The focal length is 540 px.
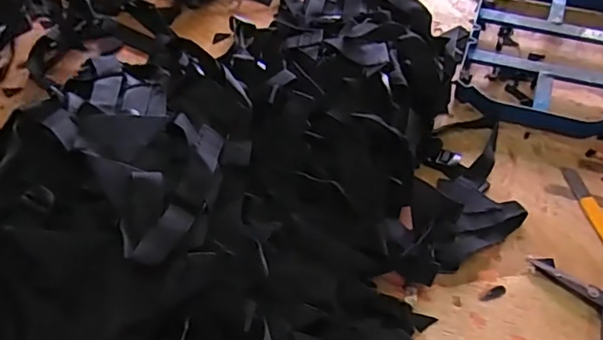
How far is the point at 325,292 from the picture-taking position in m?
0.487

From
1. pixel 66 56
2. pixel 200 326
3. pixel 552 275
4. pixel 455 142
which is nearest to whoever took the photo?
pixel 200 326

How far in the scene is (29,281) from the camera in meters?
0.498

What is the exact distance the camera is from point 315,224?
499 millimetres

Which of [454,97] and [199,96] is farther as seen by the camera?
[454,97]

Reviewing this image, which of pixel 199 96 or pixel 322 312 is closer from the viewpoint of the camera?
pixel 322 312

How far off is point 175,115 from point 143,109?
4.2 centimetres

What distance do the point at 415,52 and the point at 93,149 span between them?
1.090ft

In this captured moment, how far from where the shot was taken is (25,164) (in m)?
0.525

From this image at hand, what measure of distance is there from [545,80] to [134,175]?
520 mm

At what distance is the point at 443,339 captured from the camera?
0.550 meters

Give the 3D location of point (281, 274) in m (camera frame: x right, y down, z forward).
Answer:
(-0.019, 0.097, 0.494)

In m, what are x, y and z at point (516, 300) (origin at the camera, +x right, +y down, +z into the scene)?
(0.235, 0.143, 0.564)

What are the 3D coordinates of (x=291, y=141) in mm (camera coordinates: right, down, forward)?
(-9, -28, 543)

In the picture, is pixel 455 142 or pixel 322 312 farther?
pixel 455 142

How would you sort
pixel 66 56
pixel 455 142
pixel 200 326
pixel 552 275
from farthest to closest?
1. pixel 66 56
2. pixel 455 142
3. pixel 552 275
4. pixel 200 326

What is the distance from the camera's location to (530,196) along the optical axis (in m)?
0.628

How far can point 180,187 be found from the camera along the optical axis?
50.9 cm

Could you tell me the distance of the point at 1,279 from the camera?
511mm

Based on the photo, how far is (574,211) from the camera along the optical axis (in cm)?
60.9

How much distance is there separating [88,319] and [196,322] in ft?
0.311

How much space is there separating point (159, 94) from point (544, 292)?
1.519 feet

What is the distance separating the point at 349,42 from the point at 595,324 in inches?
15.68
